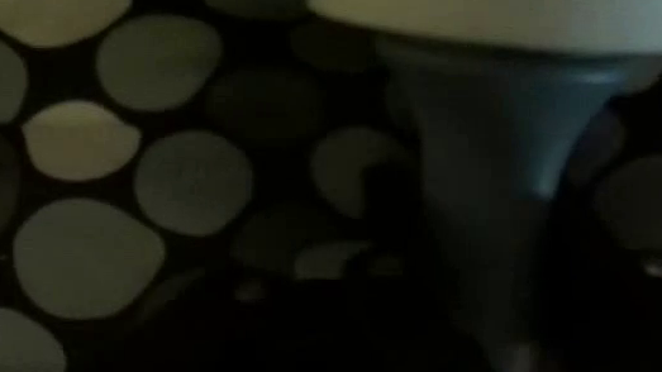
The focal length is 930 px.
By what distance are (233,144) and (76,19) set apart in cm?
3.8

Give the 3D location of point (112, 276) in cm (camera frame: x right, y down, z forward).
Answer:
(-4.5, 1.8, 18.9)

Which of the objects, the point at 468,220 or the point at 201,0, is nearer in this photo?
the point at 468,220

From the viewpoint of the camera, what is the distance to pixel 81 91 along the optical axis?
172mm

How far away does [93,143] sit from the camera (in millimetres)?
178

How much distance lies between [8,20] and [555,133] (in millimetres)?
97

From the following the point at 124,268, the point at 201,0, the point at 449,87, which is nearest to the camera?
the point at 449,87

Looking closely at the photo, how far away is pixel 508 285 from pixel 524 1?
0.156 feet

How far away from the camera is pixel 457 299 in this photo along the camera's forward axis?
0.146 meters

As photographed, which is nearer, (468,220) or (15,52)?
(468,220)

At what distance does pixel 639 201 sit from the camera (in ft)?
0.557

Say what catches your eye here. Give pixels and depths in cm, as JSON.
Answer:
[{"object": "handle", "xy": [487, 161], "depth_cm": 13.5}]

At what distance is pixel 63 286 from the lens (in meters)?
0.189

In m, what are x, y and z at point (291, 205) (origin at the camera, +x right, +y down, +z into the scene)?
(-0.008, 0.004, 0.182)

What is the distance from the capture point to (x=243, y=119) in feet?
0.576

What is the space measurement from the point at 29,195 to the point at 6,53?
0.030 meters

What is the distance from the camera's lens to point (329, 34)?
0.550 feet

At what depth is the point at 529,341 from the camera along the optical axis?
0.149 meters
